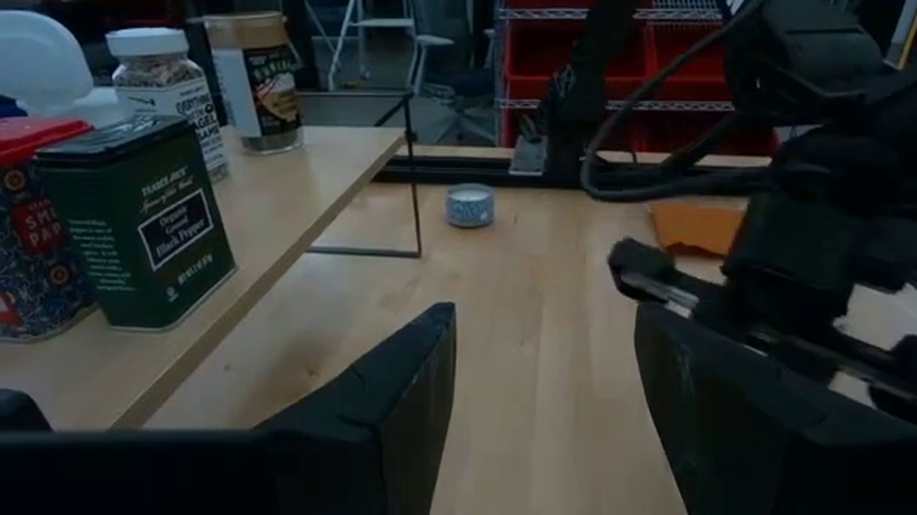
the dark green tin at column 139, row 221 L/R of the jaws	left
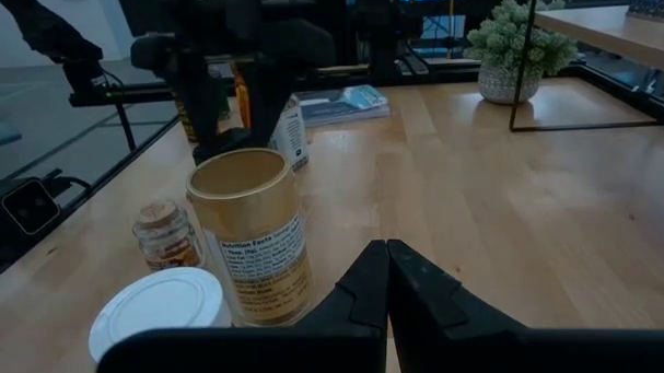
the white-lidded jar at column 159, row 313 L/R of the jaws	left
